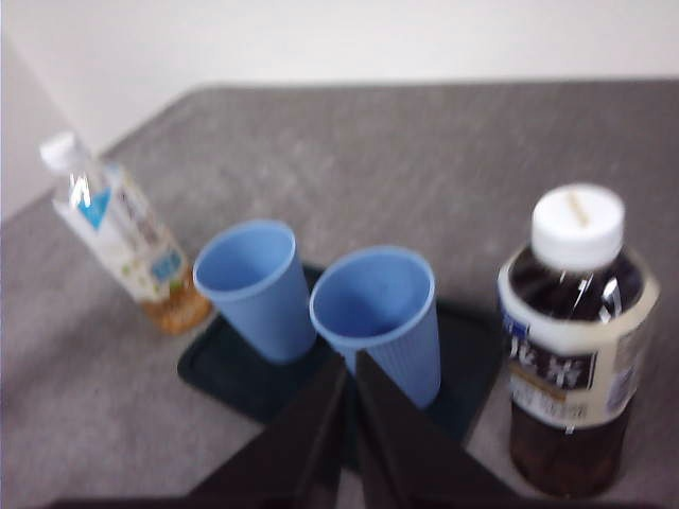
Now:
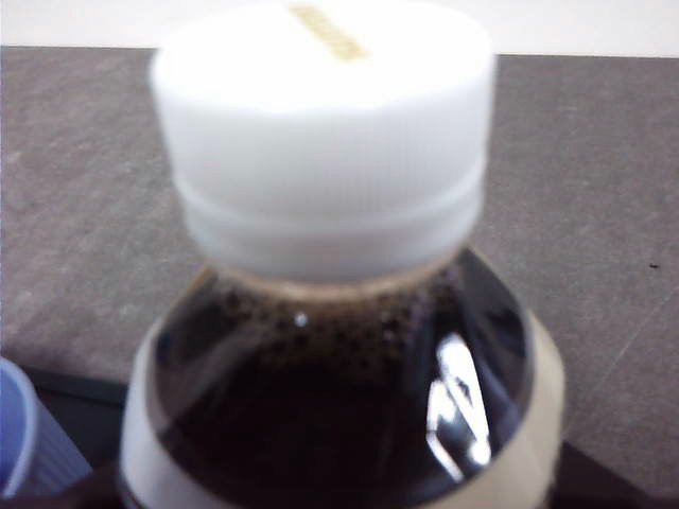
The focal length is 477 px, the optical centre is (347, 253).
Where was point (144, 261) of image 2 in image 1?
[423, 229]
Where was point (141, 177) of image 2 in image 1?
[415, 174]
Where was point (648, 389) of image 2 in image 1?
out of view
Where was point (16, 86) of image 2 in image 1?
[321, 108]
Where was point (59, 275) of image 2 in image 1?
[372, 234]
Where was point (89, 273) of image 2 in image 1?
[389, 234]
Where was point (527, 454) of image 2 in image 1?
on the gripper
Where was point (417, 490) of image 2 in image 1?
moved
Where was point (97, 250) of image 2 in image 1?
[392, 221]
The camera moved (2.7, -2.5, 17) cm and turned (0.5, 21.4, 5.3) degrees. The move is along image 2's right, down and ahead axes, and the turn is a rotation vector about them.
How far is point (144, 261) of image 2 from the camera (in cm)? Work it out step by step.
In image 1: (423, 229)
Lens distortion: small
Corrected for the turn = (423, 229) rotated by (-0.5, -21.4, -5.3) degrees = (240, 234)
Shift in x = 240 - 144 = 96 px
Pixels from centre = 240 - 347 = -107 px
Depth = (focal length × move right - pixels from centre × move ahead) / shift = (477 × 2.7 - (-107) × 17) / 96 = (1287.9 - (-1819)) / 96 = 3106.9 / 96 = 32.4 cm
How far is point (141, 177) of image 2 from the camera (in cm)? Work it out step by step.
In image 1: (415, 174)
Lens distortion: small
Corrected for the turn = (415, 174) rotated by (-0.5, -21.4, -5.3) degrees = (227, 179)
Shift in x = 227 - 141 = 86 px
Pixels from centre = 227 - 347 = -120 px
Depth = (focal length × move right - pixels from centre × move ahead) / shift = (477 × 2.7 - (-120) × 17) / 86 = (1287.9 - (-2040)) / 86 = 3327.9 / 86 = 38.7 cm
